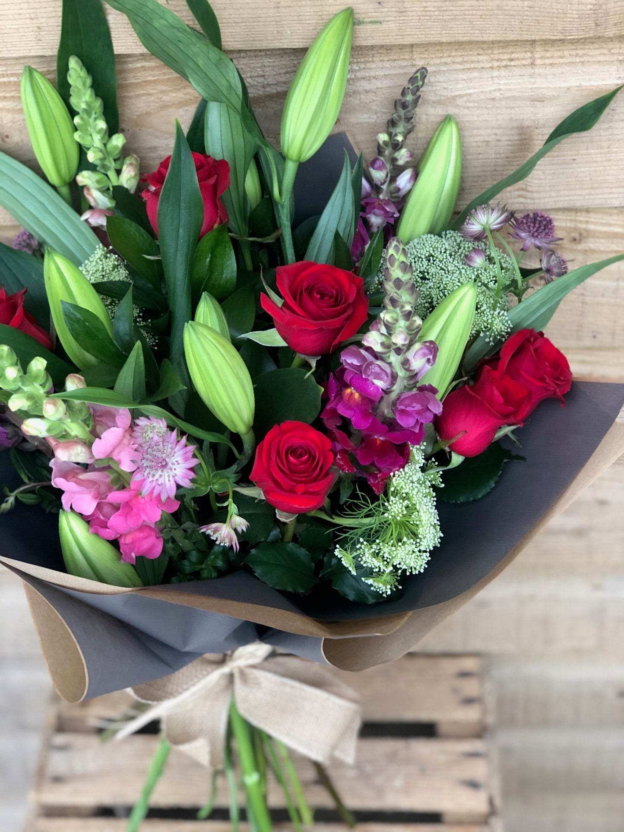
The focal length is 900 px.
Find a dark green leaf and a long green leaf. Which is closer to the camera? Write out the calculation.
Dark green leaf: pixel (334, 218), depth ≈ 56.6 cm
Long green leaf: pixel (178, 239), depth ≈ 50.6 cm
Depths: 50.6 < 56.6
Closer: long green leaf
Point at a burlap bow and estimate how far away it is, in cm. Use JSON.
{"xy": [257, 700], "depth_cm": 74.1}
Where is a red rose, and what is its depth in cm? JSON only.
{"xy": [317, 306], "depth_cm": 46.9}
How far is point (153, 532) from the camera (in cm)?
51.6
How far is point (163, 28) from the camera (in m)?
0.513
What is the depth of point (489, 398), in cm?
51.7
